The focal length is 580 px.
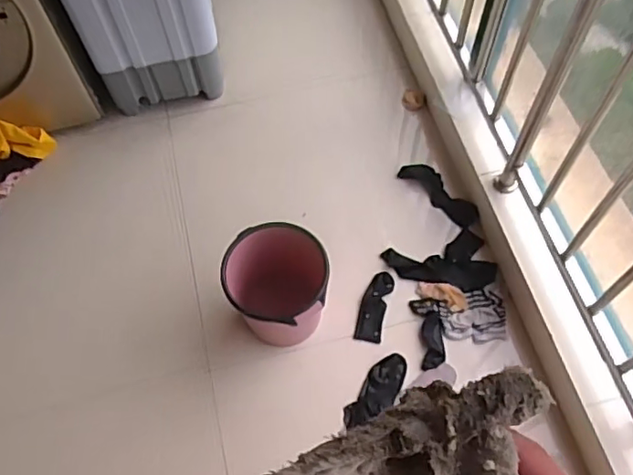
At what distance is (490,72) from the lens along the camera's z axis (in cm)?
146.9

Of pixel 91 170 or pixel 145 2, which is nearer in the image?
pixel 145 2

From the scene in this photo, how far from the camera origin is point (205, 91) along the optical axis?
1679 mm

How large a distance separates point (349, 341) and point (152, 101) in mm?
868

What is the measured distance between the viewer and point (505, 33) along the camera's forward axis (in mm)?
1383

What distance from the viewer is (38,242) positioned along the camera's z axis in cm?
152.9

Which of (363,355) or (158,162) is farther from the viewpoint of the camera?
(158,162)

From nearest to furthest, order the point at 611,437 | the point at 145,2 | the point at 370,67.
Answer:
the point at 611,437, the point at 145,2, the point at 370,67

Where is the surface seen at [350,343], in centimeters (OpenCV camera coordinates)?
(8.0, 25.2, 138.2)

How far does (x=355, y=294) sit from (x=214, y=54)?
769mm

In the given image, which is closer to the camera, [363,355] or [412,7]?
[363,355]

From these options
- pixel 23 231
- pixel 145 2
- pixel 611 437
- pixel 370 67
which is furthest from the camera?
pixel 370 67

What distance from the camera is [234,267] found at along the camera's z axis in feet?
3.951

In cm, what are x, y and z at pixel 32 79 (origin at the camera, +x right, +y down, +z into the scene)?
(-71.2, -39.5, 146.3)

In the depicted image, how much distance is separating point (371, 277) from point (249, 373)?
0.370 meters

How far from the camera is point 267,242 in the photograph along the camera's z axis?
3.874ft

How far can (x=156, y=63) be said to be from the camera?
1.526 meters

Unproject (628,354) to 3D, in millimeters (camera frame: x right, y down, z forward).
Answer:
(610, 229, 1139)

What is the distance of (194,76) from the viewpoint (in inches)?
62.93

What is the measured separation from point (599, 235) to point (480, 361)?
56.8cm

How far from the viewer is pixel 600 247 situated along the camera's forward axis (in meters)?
1.351

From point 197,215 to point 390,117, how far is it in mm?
935

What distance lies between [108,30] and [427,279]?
0.982 meters
